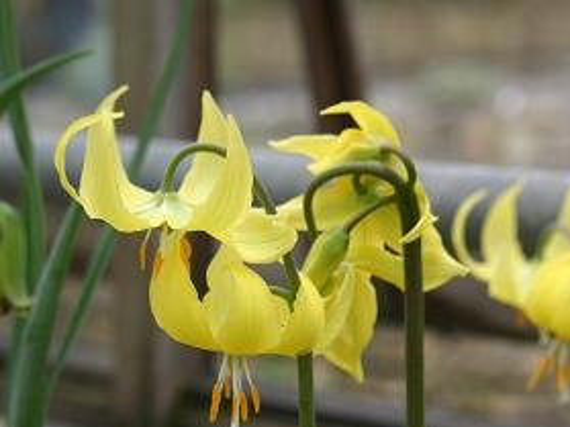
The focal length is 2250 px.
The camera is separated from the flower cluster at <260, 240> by 53.2 cm.
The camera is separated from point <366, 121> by 57.1 cm.
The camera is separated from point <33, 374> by 71.8 cm.
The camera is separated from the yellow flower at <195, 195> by 52.8 cm.
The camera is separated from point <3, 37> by 68.7 cm.
